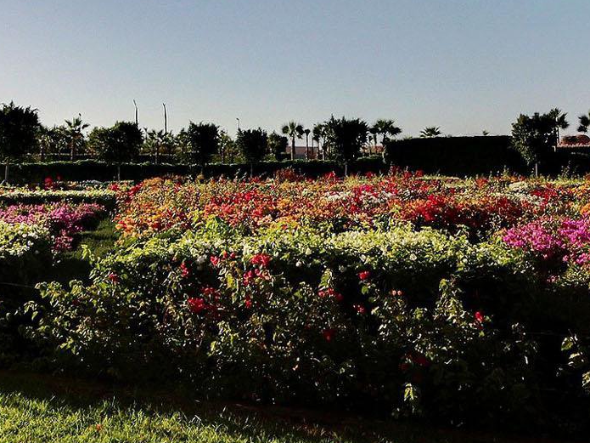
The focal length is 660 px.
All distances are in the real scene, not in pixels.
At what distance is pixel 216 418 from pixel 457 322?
61.6 inches

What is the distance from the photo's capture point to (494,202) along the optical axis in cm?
995

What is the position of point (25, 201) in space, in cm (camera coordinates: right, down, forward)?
(-583, -50, 1471)

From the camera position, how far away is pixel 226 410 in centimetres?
433

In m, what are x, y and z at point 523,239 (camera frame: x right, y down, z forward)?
(2.30, 0.15, 6.64)

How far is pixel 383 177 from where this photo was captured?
15390 mm

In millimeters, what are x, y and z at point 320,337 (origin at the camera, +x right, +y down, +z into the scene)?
(173, 705, 4321)

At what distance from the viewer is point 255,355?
4375 mm

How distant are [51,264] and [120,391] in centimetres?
225

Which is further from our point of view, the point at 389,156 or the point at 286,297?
the point at 389,156

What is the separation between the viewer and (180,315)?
477cm

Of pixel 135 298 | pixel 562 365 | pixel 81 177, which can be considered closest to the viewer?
pixel 562 365

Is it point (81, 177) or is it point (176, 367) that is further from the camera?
point (81, 177)

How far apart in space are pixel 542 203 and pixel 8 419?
8.67 meters

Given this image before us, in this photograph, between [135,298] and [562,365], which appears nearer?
[562,365]

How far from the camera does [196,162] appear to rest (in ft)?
125

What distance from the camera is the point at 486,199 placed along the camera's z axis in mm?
10480

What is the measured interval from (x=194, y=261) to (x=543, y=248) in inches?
128

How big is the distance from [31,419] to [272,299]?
160 cm

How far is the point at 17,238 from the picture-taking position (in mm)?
6198

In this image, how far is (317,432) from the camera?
398cm

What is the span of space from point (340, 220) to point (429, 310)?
4.09 m

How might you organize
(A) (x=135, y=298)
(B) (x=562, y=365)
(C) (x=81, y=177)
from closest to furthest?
(B) (x=562, y=365) < (A) (x=135, y=298) < (C) (x=81, y=177)
